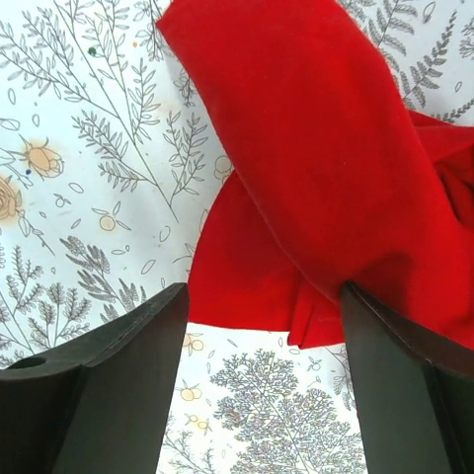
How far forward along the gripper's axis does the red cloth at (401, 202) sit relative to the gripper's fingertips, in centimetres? 2.1 centimetres
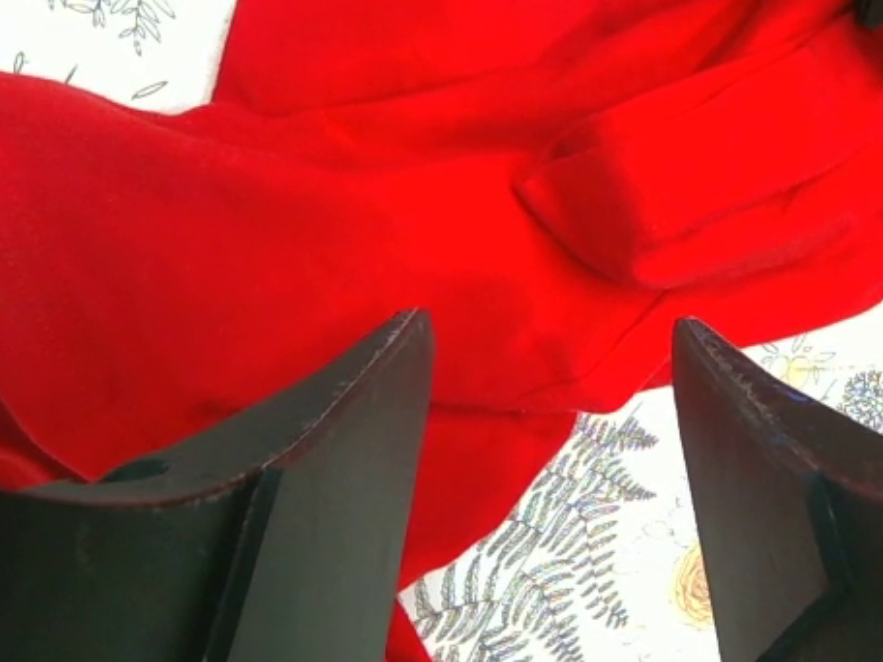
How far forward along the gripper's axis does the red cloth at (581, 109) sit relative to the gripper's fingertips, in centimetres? 7.2 centimetres
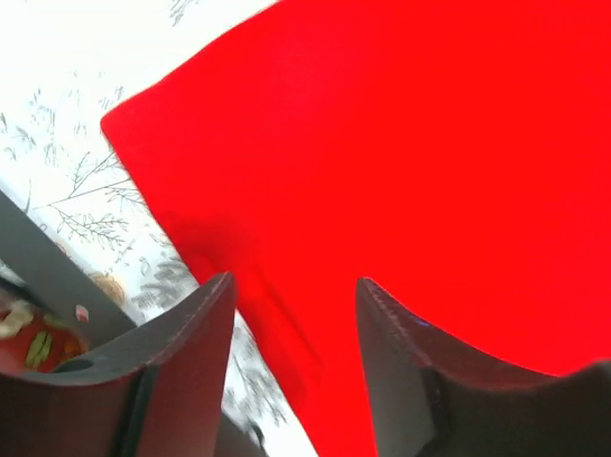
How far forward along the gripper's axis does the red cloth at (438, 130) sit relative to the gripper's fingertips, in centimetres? 14.5 centimetres
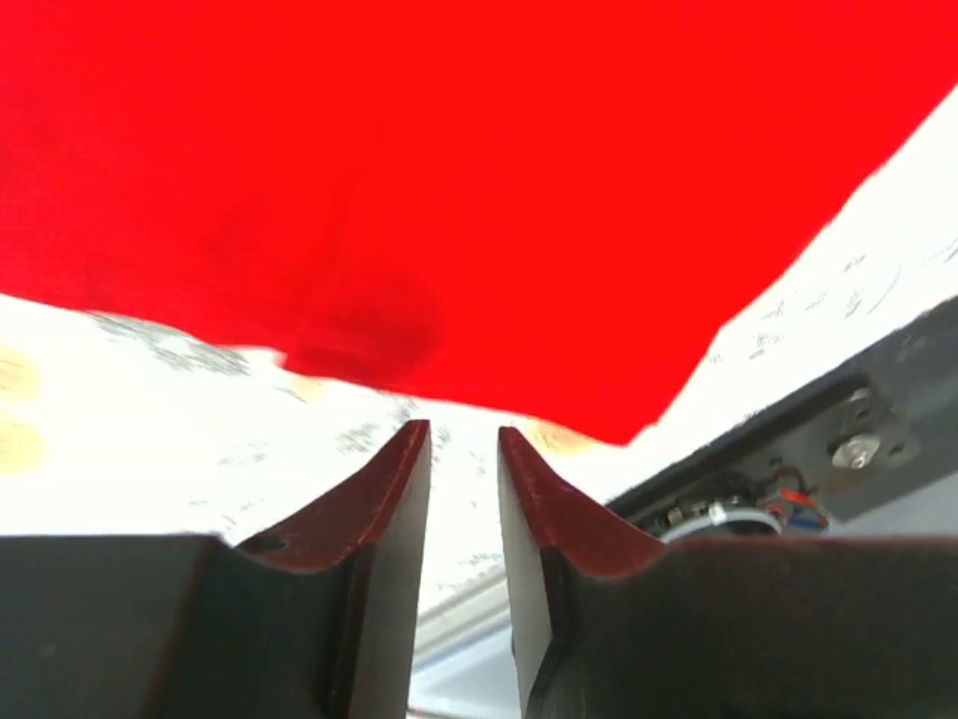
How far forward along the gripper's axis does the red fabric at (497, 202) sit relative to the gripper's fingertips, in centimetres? 5.4 centimetres
